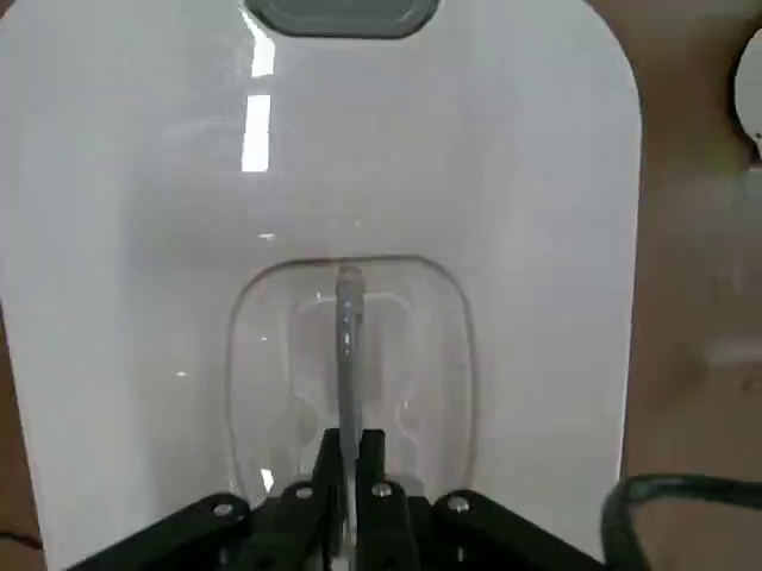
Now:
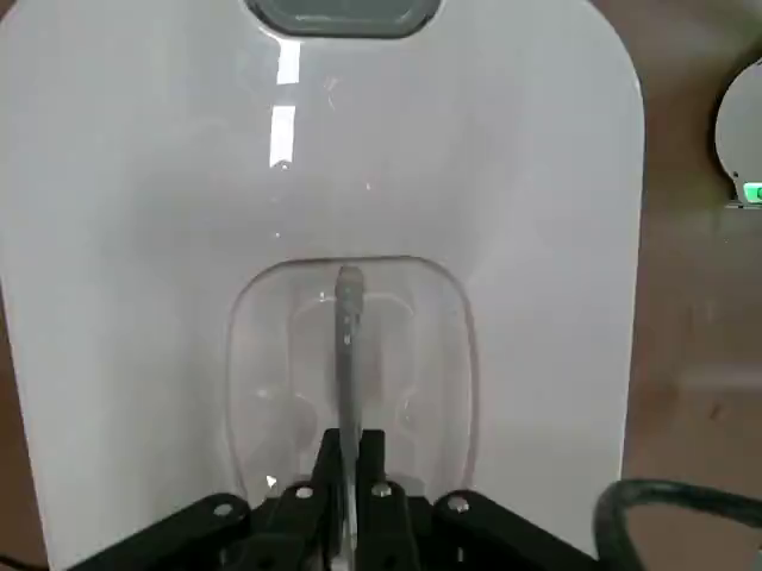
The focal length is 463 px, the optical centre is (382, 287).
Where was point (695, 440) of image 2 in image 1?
[727, 415]
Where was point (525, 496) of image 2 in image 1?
[548, 437]
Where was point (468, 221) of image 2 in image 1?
[476, 150]
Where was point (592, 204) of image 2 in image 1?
[603, 128]
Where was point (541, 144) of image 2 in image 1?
[547, 67]
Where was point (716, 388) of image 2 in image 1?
[746, 360]
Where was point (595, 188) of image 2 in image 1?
[606, 112]
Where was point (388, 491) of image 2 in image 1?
on the gripper
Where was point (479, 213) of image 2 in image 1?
[487, 141]
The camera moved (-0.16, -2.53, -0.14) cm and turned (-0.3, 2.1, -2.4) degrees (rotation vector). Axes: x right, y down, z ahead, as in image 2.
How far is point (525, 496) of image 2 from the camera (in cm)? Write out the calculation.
Same point in image 1: (548, 437)
Lens distortion: small
With the camera's turn undone = (548, 437) rotated by (0.3, -2.1, 2.4) degrees = (523, 439)
Shift in y = 439 - 496 = -57 px
Pixels from centre = 439 - 287 = 152 px
Depth = (focal length * move down - pixels from centre * move ahead) / shift = (463 * (-2.53) - 152 * (-0.14)) / (-57) = (-1171.39 - (-21.28)) / (-57) = -1150.11 / (-57) = 20.2 cm
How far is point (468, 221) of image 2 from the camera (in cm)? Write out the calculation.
Same point in image 1: (476, 150)
Lens distortion: small
With the camera's turn undone = (476, 150) rotated by (0.3, -2.1, 2.4) degrees = (464, 152)
Shift in y = 152 - 221 = -69 px
Pixels from centre = 152 - 287 = -135 px
Depth = (focal length * move down - pixels from centre * move ahead) / shift = (463 * (-2.53) - (-135) * (-0.14)) / (-69) = (-1171.39 - 18.9) / (-69) = -1190.29 / (-69) = 17.3 cm
